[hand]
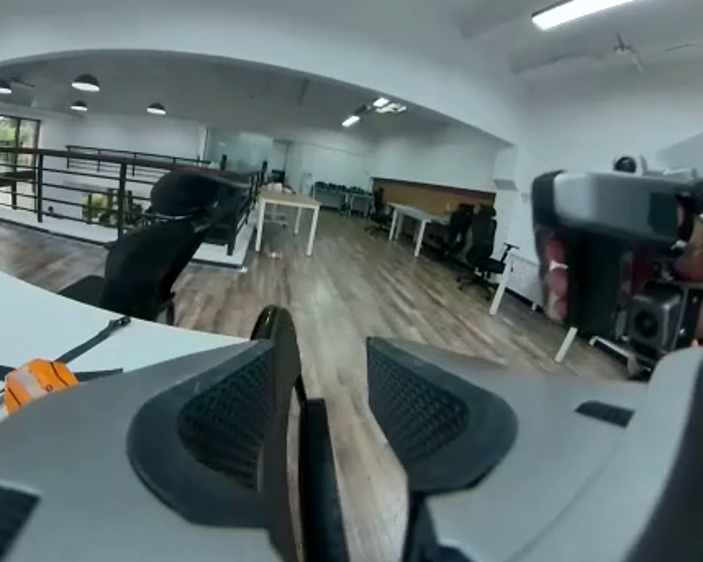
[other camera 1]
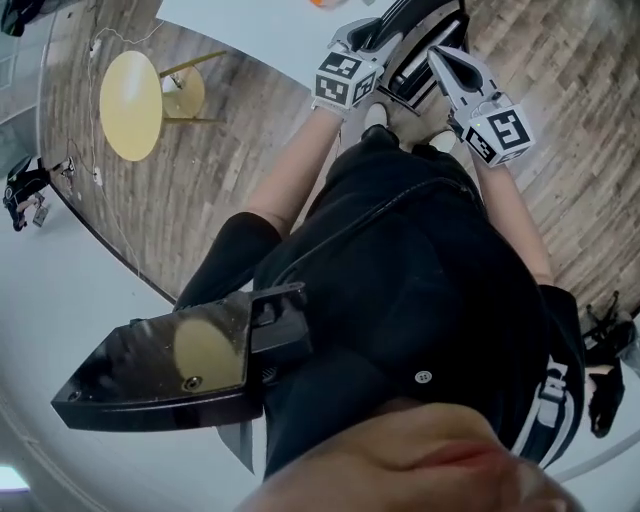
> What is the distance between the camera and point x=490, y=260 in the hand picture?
3.23 metres.
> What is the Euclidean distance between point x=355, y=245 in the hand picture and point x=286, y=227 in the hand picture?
1.42 metres.
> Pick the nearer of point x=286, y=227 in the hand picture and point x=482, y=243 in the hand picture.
Point x=482, y=243 in the hand picture.
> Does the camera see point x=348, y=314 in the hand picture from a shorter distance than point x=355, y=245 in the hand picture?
Yes.
